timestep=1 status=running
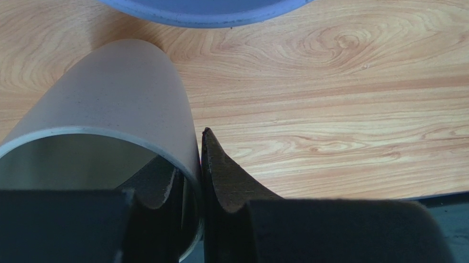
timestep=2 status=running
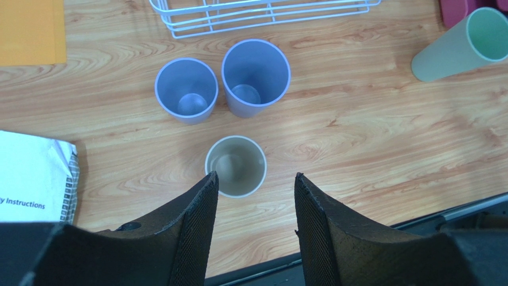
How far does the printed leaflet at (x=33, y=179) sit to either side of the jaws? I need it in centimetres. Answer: The left/right gap between the gripper fingers and the printed leaflet at (x=33, y=179) measures 32.0 centimetres to the left.
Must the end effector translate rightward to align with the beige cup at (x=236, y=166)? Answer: no
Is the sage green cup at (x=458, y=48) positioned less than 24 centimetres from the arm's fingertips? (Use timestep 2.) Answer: no
